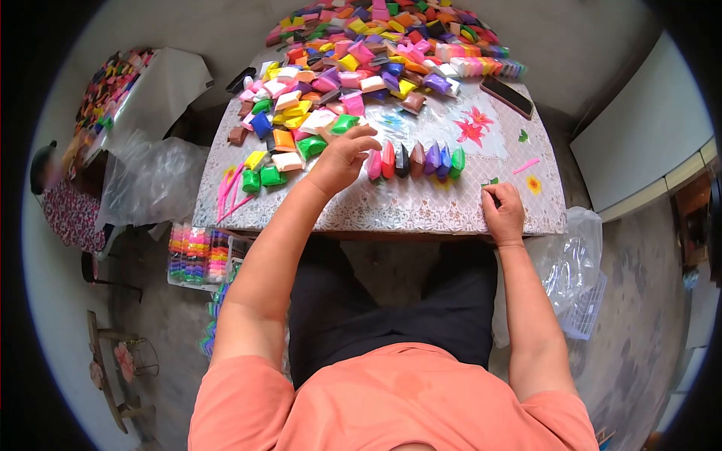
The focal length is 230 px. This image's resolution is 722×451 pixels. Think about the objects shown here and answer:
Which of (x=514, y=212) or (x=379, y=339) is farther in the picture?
(x=379, y=339)

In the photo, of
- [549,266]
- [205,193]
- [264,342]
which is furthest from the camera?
[549,266]

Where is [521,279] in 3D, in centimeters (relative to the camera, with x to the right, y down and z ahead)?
(25.2, 8.5, 33.4)

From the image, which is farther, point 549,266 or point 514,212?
point 549,266

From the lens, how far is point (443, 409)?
181 mm

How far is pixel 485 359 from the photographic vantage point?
40.4 centimetres

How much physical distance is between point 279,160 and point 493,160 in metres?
0.461

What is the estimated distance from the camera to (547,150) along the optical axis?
1.563ft

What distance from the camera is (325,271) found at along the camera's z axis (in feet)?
1.907

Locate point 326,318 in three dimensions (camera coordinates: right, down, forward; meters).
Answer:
(-0.101, 0.188, 0.458)

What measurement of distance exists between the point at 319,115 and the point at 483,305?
544 millimetres

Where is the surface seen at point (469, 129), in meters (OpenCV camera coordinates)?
(0.223, -0.235, 0.478)

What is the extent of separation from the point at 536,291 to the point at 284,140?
22.28 inches

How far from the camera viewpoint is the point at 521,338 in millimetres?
270

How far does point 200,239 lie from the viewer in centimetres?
89.1

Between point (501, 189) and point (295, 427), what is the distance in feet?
1.553

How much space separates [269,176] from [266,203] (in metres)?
0.058

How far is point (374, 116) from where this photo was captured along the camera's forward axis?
49.3 cm

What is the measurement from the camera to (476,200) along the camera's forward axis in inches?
17.15

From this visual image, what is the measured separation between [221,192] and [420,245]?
0.806 meters

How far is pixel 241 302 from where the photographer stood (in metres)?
0.243

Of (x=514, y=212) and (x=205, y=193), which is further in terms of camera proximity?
(x=205, y=193)

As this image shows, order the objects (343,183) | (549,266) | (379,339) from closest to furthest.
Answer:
(343,183) → (379,339) → (549,266)
